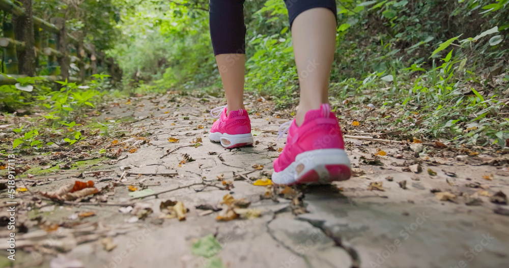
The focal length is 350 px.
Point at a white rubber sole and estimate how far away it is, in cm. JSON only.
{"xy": [316, 168], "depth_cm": 44.3}
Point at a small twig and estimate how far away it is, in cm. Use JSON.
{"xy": [86, 203], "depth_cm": 48.2}
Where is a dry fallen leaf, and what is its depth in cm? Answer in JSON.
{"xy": [72, 191], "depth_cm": 51.6}
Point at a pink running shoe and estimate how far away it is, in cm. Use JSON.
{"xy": [312, 150], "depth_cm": 45.6}
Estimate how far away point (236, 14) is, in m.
0.715
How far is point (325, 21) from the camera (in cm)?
49.0
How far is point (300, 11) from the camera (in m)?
0.500
